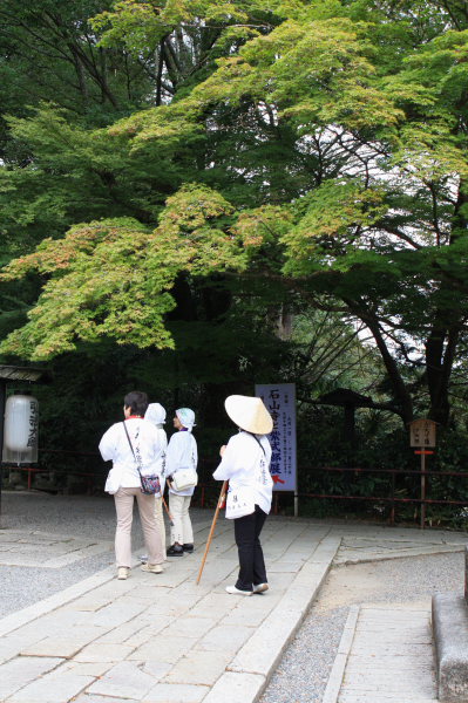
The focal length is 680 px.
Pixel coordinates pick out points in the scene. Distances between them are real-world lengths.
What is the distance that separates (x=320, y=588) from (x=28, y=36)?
12.6 meters

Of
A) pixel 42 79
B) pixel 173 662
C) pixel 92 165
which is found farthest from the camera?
pixel 42 79

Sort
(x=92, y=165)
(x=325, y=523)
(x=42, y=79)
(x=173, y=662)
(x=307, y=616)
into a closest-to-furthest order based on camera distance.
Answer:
(x=173, y=662)
(x=307, y=616)
(x=92, y=165)
(x=325, y=523)
(x=42, y=79)

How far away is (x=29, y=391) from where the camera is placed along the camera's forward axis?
10.4 m

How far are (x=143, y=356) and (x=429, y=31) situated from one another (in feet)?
26.9

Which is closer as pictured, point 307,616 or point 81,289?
point 307,616

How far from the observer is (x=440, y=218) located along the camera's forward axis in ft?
31.2

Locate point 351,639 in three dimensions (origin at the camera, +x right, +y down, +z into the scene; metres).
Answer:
(0.90, 2.21, 5.18)

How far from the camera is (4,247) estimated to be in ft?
33.5

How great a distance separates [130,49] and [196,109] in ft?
7.96

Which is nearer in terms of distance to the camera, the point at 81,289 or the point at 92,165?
the point at 81,289

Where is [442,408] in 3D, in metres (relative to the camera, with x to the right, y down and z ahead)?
(3.90, 1.06, 12.62)

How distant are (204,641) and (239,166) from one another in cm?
667

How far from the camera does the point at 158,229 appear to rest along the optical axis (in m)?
8.05

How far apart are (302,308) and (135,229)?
229 inches

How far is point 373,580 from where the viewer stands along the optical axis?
754 cm

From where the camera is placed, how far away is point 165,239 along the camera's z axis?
782 centimetres

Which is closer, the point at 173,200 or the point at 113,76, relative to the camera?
the point at 173,200

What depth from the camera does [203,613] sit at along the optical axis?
552 centimetres

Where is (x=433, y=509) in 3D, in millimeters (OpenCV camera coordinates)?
(3388, 2681, 11477)

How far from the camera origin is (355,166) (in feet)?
30.8

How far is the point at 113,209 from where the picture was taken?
10.2 metres

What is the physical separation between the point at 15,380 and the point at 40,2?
721 cm
